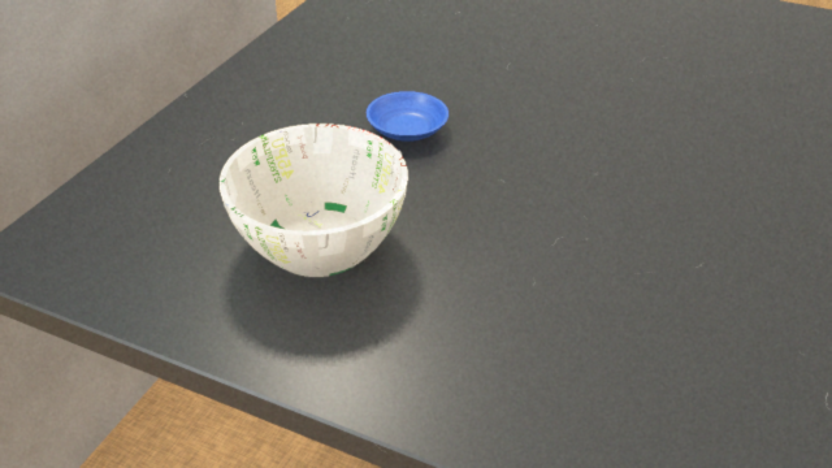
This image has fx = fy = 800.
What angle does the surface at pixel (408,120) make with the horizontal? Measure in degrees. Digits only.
1
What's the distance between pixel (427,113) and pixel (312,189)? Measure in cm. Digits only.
18.3
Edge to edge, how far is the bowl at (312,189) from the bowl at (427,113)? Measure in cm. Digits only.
8.7
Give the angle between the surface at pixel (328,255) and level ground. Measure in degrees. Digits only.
71
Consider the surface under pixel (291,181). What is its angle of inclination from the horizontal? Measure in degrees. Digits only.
62
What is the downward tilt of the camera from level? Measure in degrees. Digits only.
40
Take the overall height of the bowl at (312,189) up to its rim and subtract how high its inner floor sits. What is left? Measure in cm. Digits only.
7.0
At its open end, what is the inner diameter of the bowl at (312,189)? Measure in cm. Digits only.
14.2
